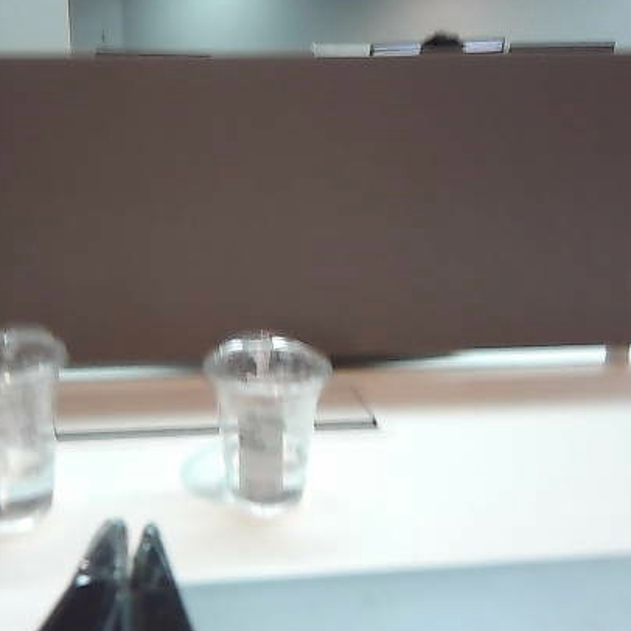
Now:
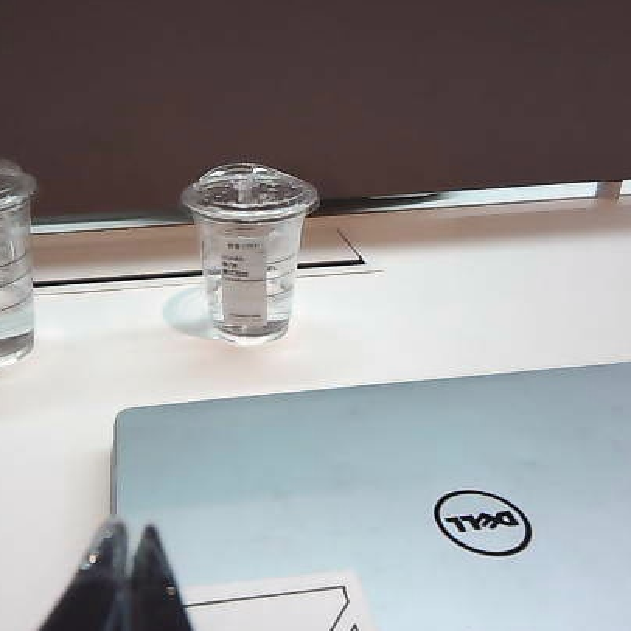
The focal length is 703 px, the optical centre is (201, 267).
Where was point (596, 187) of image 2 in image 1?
[605, 351]
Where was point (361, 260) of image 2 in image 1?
[374, 422]
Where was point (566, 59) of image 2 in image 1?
[566, 233]
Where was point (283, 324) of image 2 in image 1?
[298, 493]
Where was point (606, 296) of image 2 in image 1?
[616, 472]
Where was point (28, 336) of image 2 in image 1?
[49, 496]
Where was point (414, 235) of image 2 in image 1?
[426, 396]
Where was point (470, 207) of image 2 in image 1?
[480, 369]
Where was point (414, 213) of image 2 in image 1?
[425, 373]
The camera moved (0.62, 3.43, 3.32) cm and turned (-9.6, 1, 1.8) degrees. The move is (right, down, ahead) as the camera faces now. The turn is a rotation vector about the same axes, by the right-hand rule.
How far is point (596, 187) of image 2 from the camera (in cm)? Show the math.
Match in image 1: (605, 351)
Lens distortion: small
With the camera's turn undone = (605, 351) rotated by (9.6, -1, -1.8) degrees = (588, 220)
Parallax in y = 220 − 187 = 33 px
Pixels from centre = 220 − 267 = -47 px
Depth = (focal length × move down − pixels from centre × move ahead) ÷ parallax = (703 × 3.43 − (-47) × 3.32) ÷ 33 = (2411.29 − (-156.04)) ÷ 33 = 2567.33 ÷ 33 = 77.8 cm
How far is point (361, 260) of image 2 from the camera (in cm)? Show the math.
Match in image 1: (374, 422)
Lens distortion: small
With the camera's turn undone = (374, 422) rotated by (9.6, -1, -1.8) degrees = (360, 296)
Parallax in y = 296 − 260 = 36 px
Pixels from centre = 296 − 267 = 29 px
Depth = (focal length × move down − pixels from centre × move ahead) ÷ parallax = (703 × 3.43 − 29 × 3.32) ÷ 36 = (2411.29 − 96.28) ÷ 36 = 2315.01 ÷ 36 = 64.3 cm
